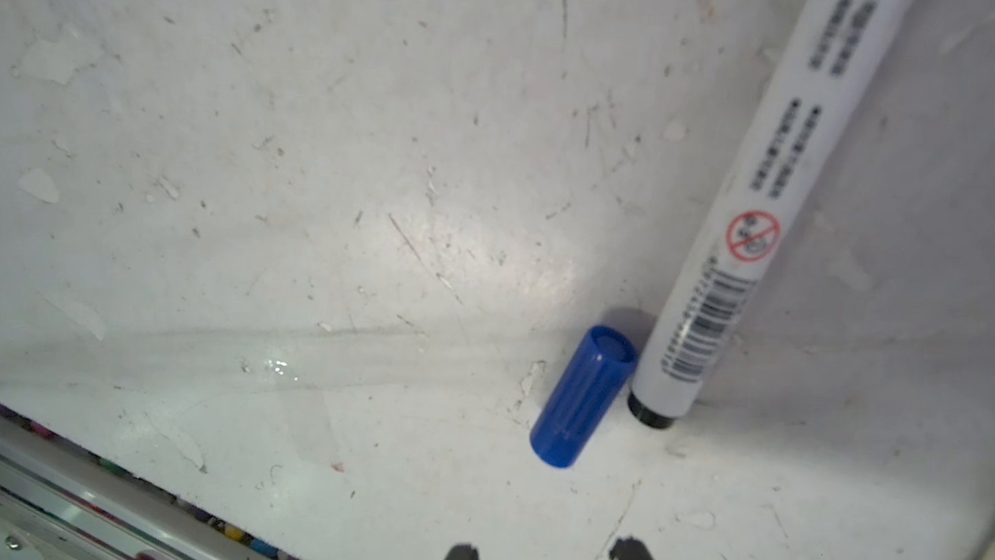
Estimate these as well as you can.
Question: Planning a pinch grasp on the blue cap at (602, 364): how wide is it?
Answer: 1.3 centimeters wide.

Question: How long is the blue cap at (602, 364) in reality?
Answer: About 3.6 centimeters.

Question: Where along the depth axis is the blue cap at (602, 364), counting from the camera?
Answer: The depth is 10.2 centimeters.

